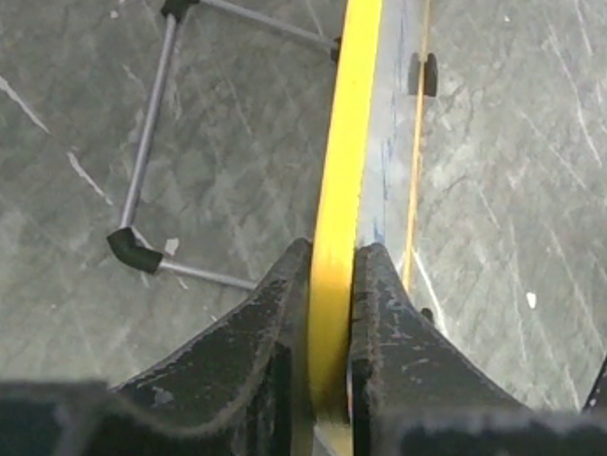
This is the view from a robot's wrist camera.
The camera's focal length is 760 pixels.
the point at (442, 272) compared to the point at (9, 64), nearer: the point at (9, 64)
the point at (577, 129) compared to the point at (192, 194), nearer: the point at (192, 194)
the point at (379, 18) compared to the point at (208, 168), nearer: the point at (379, 18)
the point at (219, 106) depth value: 399 mm
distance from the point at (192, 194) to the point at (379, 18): 253 mm
